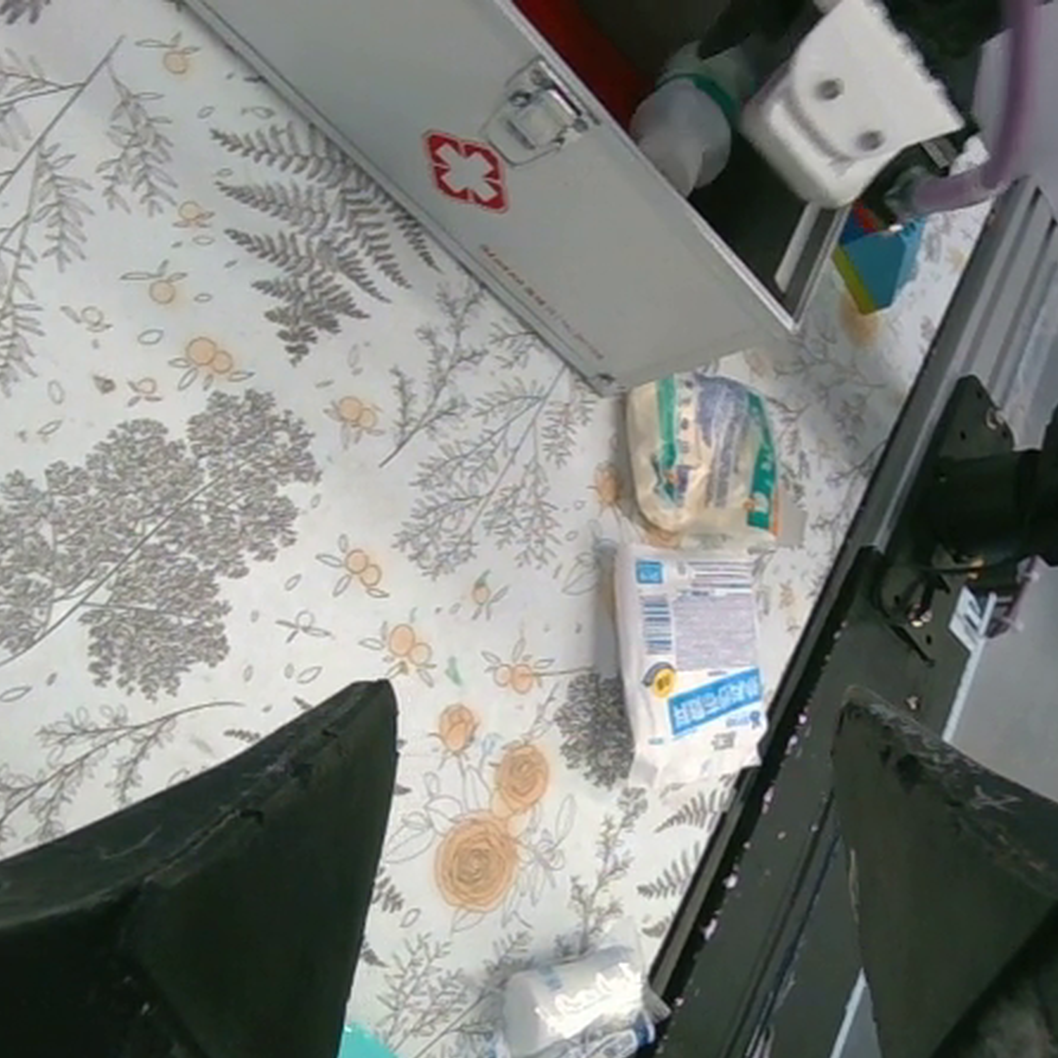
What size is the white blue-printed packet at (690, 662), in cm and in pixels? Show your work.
Actual size ≈ 10.8 cm
Opposite edges: (682, 554), (700, 779)
Apparent size = √((700 - 682)² + (779 - 554)²) = 226 px
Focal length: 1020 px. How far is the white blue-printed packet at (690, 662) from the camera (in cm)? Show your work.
Depth = focal length × actual size / apparent size = 1020 × 10.8 / 226 = 48.7 cm
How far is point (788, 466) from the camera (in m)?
0.579
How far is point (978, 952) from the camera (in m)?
0.087
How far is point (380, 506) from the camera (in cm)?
41.2
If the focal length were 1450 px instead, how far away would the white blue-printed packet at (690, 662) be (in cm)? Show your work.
Depth = focal length × actual size / apparent size = 1450 × 10.8 / 226 = 69.3 cm
